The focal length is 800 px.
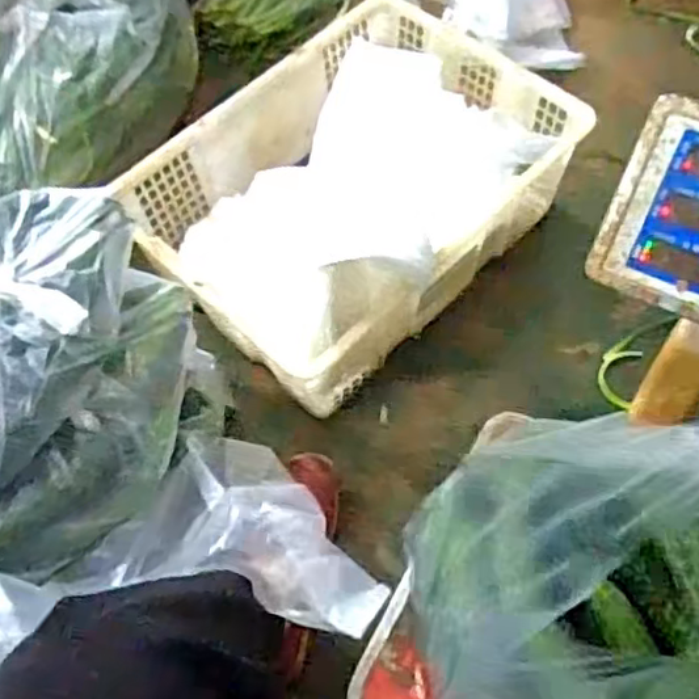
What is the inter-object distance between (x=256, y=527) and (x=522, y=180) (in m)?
0.55

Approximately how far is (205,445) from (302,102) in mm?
483

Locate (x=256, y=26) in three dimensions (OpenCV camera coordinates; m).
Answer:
(-0.147, -0.509, 1.268)

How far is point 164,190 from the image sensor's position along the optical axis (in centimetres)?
98.8

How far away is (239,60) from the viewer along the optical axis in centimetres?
129.4

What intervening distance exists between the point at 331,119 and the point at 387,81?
3.28 inches

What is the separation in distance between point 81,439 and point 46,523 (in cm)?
7.8

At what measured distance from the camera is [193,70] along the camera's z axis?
123.6 cm

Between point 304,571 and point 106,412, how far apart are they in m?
0.25

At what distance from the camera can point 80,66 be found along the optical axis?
1.01m

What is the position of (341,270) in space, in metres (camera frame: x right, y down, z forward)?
(-0.008, -0.079, 0.802)

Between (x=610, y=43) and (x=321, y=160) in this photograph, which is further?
(x=610, y=43)

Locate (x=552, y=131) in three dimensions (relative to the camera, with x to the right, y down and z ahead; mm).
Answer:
(250, -268, 982)

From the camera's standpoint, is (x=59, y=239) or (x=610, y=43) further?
(x=610, y=43)

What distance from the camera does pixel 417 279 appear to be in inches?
34.43

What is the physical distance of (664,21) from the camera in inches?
49.41

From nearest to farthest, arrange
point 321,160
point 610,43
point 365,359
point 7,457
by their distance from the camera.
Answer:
point 7,457
point 365,359
point 321,160
point 610,43

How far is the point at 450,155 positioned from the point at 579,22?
43.1 cm

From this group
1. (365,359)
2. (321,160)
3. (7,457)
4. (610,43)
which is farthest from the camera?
(610,43)

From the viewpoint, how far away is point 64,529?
0.70 meters

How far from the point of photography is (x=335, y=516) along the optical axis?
0.87 meters

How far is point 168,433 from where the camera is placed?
0.76 meters
